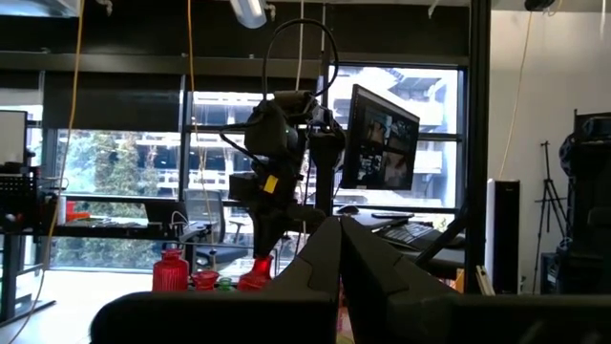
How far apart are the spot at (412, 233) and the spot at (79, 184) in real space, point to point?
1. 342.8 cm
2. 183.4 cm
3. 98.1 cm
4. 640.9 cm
1.
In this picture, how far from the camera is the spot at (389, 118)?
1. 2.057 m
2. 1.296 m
2.
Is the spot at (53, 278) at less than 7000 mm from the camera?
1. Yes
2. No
1.
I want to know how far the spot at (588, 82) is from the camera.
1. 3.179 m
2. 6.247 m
1.
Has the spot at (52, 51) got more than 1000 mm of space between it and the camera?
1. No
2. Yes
2.
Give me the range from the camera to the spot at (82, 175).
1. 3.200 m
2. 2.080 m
1.
